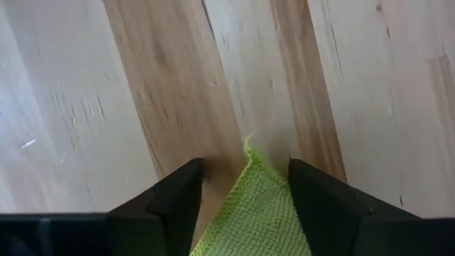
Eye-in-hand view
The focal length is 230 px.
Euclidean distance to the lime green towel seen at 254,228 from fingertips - 1 in.
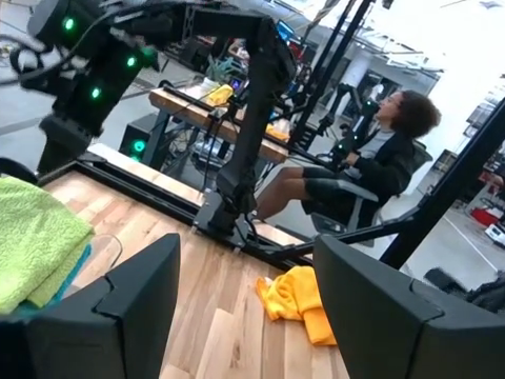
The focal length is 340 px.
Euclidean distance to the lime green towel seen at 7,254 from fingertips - 18 in.
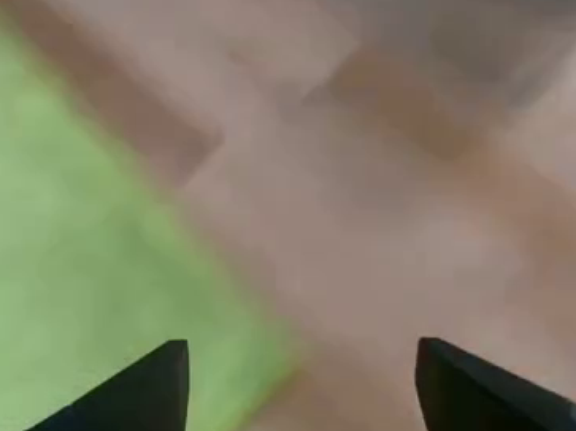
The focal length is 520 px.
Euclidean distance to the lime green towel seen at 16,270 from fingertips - 8 in.
